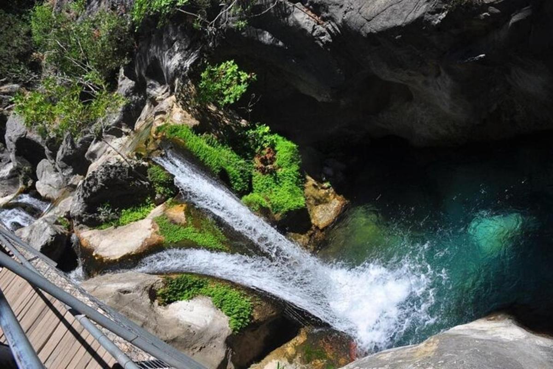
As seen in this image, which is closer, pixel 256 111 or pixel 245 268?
pixel 245 268

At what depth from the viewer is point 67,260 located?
448 inches

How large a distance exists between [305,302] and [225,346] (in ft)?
6.00

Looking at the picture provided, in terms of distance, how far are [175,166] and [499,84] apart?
730 centimetres

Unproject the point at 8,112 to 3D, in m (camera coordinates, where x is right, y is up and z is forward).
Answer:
(-11.55, 3.09, 19.48)

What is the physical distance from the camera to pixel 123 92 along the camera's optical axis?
14398mm

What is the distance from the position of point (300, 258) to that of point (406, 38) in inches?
194

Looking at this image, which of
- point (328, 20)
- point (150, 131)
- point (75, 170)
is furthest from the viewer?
point (75, 170)

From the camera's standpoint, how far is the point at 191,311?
818cm

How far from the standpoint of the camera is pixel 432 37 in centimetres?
787

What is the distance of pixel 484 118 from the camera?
9.70 meters

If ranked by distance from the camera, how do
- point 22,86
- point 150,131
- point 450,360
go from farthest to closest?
point 22,86, point 150,131, point 450,360

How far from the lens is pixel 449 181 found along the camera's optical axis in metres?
10.3

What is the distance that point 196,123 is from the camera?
11.6 meters

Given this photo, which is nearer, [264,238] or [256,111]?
[264,238]

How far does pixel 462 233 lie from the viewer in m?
9.15

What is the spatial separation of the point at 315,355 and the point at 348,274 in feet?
6.31

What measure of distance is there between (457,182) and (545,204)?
6.20ft

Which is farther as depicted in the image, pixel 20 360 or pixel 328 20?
pixel 328 20

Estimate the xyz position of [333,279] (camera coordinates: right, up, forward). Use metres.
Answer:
(1.19, -2.00, 9.48)

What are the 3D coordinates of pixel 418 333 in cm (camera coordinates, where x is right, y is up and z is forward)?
(250, -262, 796)

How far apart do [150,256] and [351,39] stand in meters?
6.01

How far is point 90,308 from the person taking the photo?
3.94 m
